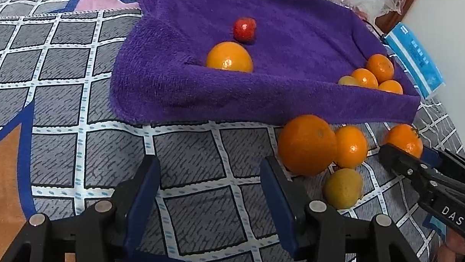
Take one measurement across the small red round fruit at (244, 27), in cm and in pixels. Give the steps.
Physical size ≈ 2.4 cm
Endpoints: (244, 17), (244, 43)
Size in the image = 43 − 17 = 26 px
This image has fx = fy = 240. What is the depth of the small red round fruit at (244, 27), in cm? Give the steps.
Depth = focal length × physical size / size in the image = 240 × 2.4 / 26 = 22.2 cm
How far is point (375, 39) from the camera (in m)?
0.30
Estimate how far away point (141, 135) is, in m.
0.13
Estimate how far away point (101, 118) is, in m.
0.13
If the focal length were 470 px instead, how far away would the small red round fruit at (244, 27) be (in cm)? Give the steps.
Depth = focal length × physical size / size in the image = 470 × 2.4 / 26 = 43.4 cm
